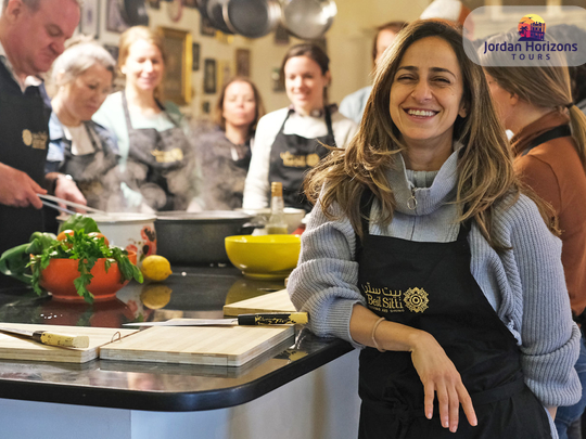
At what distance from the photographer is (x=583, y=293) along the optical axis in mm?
1617

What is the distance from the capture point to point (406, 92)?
1.24 m

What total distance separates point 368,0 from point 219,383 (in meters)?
2.81

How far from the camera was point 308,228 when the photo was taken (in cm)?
128

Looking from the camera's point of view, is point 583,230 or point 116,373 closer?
point 116,373

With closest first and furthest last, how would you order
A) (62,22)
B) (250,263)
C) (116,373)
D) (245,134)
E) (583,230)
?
(116,373), (583,230), (250,263), (62,22), (245,134)

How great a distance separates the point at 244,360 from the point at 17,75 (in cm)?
156

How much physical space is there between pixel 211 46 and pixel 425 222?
215cm

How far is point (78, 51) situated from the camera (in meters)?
2.49

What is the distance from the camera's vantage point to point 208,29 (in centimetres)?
312

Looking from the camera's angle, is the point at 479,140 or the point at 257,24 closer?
the point at 479,140

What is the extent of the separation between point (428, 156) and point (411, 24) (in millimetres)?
234

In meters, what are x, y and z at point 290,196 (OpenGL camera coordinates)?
(-0.01, 0.10, -3.13)

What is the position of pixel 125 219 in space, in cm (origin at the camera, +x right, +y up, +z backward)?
(-44, 0, -185)

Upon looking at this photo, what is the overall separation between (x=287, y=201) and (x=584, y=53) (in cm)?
136

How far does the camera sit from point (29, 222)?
7.25ft

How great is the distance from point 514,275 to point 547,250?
0.23 ft

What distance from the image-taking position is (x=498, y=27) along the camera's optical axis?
5603 millimetres

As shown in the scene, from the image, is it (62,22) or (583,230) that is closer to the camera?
(583,230)

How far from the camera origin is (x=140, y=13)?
2789mm

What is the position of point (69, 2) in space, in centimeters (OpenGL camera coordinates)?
(-76, 74, -242)

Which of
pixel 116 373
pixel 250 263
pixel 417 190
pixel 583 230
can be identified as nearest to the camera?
pixel 116 373

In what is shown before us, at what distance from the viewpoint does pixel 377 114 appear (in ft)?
4.28
